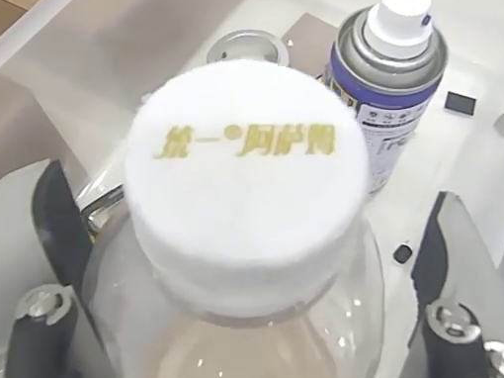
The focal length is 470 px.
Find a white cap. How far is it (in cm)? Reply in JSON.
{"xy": [400, 22], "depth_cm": 16.1}
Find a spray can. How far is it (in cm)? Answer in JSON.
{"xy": [386, 61], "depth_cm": 16.9}
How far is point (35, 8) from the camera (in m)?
0.191
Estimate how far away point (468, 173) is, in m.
0.258
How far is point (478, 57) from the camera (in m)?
0.294
